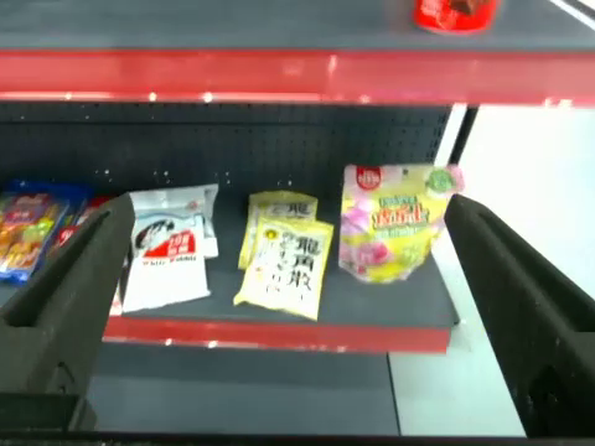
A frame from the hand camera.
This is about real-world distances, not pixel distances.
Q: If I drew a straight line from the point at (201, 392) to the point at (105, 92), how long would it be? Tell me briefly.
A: It comes to 808 mm.
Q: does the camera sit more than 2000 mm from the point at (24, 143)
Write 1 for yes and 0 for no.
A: 0
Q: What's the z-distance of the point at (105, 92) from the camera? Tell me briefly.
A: The point at (105, 92) sits about 333 mm away.
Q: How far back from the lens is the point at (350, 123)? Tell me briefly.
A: That's 735 mm.
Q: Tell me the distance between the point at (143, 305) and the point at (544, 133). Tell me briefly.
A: Estimated: 2137 mm.
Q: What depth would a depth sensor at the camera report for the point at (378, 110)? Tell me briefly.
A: 723 mm or so.
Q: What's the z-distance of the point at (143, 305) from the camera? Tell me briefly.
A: I'd say 632 mm.
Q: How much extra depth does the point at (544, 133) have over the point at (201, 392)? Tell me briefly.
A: by 1153 mm
